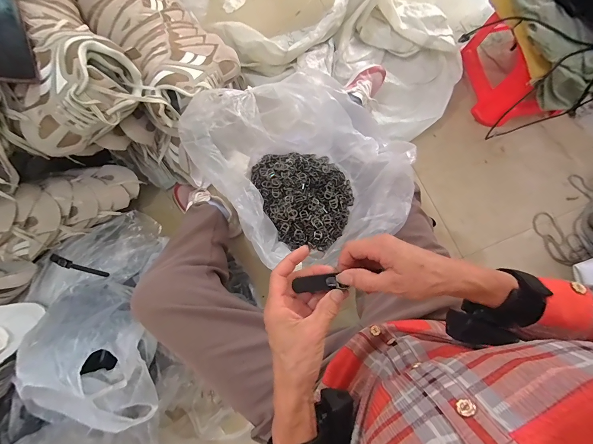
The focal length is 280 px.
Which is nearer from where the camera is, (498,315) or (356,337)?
(498,315)

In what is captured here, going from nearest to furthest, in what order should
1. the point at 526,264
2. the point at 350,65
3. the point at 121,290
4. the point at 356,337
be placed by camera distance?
the point at 356,337
the point at 121,290
the point at 526,264
the point at 350,65

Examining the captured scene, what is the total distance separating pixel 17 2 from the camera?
0.493m

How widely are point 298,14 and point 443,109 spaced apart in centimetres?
61.9

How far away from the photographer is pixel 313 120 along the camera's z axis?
52.5 cm

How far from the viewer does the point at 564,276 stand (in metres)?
0.834

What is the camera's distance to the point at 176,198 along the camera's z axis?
83.1cm

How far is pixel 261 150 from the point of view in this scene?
603 millimetres

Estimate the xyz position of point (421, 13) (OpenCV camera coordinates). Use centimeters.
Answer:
(43.6, -73.0, 98.6)

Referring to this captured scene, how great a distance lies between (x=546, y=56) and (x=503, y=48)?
43.2cm

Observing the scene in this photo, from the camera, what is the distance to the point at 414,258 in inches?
10.82

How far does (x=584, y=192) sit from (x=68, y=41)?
139.4cm

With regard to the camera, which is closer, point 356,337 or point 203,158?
point 356,337

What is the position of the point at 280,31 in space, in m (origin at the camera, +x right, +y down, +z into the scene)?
(-0.057, -0.669, 0.990)

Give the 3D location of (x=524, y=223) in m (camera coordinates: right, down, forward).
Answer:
(0.709, 0.003, 0.877)

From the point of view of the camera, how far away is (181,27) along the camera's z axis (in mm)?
631

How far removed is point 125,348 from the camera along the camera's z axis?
0.485 meters

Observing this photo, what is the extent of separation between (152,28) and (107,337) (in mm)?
601

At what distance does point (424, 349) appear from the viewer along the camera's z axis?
1.039ft

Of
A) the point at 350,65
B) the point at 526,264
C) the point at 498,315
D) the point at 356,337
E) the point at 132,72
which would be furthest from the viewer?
the point at 350,65

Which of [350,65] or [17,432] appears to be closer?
[17,432]

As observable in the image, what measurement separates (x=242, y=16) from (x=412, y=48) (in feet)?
2.010

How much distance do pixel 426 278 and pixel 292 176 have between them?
16.04 inches
